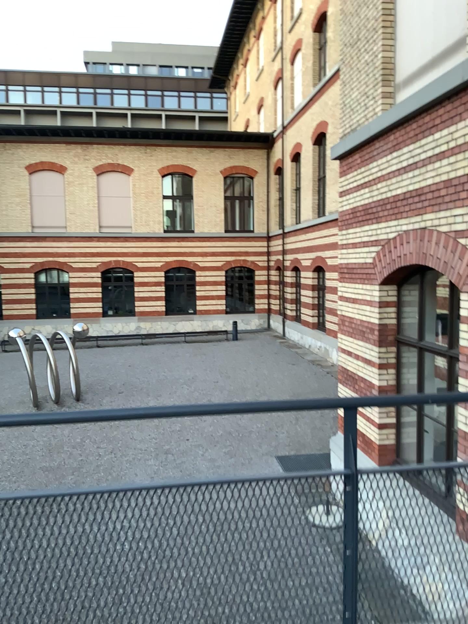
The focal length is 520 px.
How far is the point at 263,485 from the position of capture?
147 centimetres

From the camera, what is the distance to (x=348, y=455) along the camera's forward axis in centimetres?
149

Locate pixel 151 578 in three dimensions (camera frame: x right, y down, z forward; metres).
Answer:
(-0.23, 0.76, 1.44)

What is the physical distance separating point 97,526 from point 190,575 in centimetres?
30

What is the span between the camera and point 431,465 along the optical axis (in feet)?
5.02

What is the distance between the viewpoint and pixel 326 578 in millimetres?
1522

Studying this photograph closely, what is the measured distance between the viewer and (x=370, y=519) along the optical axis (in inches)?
59.9

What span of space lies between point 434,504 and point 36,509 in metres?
1.14

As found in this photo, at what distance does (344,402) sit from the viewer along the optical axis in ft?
4.81

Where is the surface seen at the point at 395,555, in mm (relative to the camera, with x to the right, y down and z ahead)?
(484, 749, 1542)

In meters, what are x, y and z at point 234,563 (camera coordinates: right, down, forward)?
(0.00, 0.73, 1.47)

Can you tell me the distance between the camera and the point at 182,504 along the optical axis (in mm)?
1438

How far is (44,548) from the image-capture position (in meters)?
1.39

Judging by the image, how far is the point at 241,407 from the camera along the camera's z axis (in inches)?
52.2
